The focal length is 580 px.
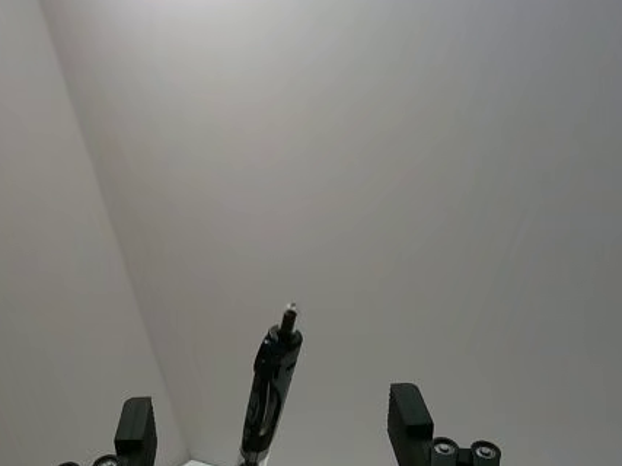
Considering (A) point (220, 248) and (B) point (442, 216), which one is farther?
(A) point (220, 248)

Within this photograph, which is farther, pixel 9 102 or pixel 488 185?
pixel 9 102

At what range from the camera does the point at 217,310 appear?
2.720ft

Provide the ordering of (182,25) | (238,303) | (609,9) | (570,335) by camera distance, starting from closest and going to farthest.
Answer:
(609,9) → (570,335) → (182,25) → (238,303)

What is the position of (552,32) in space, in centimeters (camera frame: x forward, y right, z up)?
(46.1, 18.5, 15.5)

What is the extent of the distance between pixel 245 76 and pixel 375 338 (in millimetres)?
336

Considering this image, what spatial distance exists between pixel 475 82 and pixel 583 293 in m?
0.20

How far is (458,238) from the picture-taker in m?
0.56

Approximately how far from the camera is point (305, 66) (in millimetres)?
604

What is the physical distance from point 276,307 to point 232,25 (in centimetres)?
35.2

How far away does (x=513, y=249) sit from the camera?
53.3cm

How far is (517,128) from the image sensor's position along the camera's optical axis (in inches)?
19.64

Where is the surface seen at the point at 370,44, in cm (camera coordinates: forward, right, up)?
(55.3, 5.6, 17.9)

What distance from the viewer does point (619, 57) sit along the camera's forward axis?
43.9cm

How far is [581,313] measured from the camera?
513 mm

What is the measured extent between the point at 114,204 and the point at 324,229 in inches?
16.07

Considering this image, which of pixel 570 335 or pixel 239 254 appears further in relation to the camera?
pixel 239 254

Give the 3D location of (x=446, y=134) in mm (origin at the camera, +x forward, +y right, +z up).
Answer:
(537, 122, 90)

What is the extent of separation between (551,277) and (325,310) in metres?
0.27

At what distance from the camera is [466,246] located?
0.56 m

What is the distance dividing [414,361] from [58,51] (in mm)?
697

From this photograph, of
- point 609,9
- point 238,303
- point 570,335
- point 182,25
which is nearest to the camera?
point 609,9

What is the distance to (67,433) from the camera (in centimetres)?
83.1
